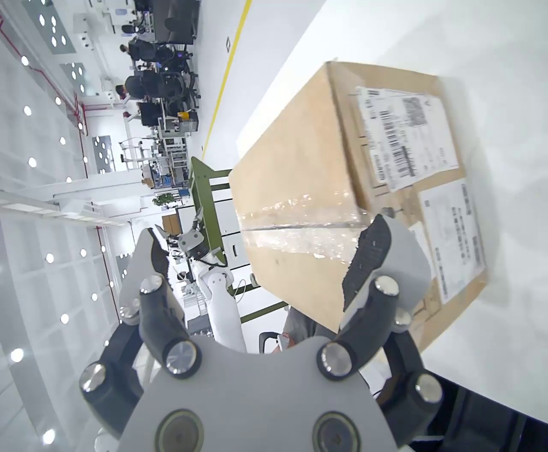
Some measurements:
The camera depth at point <117, 164> is 5.86 m.
The camera depth at point <209, 379> is 0.05 m.
Along the camera's viewing axis, point <80, 69> is 4.88 m out.
Depth-wise, of point <109, 181> and point <162, 77>, the nearer is point <162, 77>.
